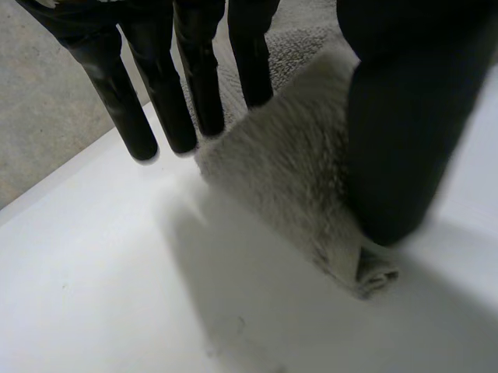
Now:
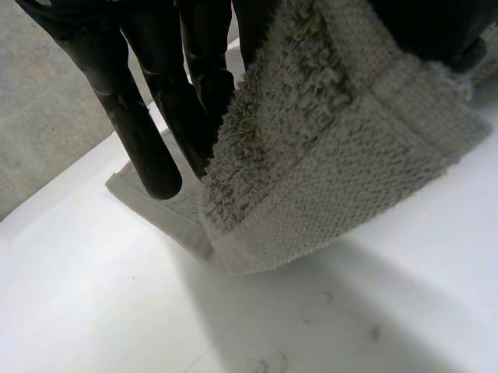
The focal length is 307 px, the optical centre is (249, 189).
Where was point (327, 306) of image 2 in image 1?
[236, 335]
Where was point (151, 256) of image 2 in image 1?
[89, 263]
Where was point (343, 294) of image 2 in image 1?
[257, 320]
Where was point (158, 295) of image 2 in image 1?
[80, 308]
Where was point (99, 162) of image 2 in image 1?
[81, 164]
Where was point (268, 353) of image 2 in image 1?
out of view
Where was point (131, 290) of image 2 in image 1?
[59, 300]
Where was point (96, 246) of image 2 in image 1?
[47, 250]
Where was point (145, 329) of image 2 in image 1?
[54, 348]
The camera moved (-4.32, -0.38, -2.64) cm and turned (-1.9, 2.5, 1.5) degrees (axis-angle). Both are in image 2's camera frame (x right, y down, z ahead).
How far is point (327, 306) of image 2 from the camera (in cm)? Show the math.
In image 1: (236, 335)
Lens distortion: small
Corrected for the turn = (236, 335) rotated by (1.9, -2.5, -1.5) degrees = (226, 324)
Disparity in x = 226 - 327 = -101 px
Pixels from centre = 226 - 249 = -23 px
Depth = (focal length × move right - pixels from centre × move ahead) / disparity = (307 × (-4.32) - (-23) × (-2.64)) / (-101) = (-1326.24 - 60.72) / (-101) = -1386.96 / (-101) = 13.7 cm
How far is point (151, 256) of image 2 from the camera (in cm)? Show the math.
In image 1: (89, 263)
Lens distortion: small
Corrected for the turn = (89, 263) rotated by (1.9, -2.5, -1.5) degrees = (75, 258)
Disparity in x = 75 - 151 = -76 px
Pixels from centre = 75 - 249 = -174 px
Depth = (focal length × move right - pixels from centre × move ahead) / disparity = (307 × (-4.32) - (-174) × (-2.64)) / (-76) = (-1326.24 - 459.36) / (-76) = -1785.6 / (-76) = 23.5 cm
